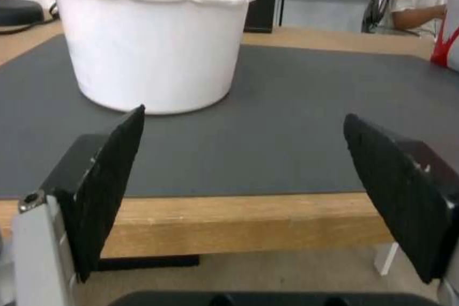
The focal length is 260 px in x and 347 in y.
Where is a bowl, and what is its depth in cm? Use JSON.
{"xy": [151, 43], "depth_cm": 24.1}
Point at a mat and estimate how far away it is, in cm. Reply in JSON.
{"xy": [288, 116], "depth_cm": 30.4}
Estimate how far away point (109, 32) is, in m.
0.24
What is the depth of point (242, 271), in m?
1.11
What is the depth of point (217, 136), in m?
0.26
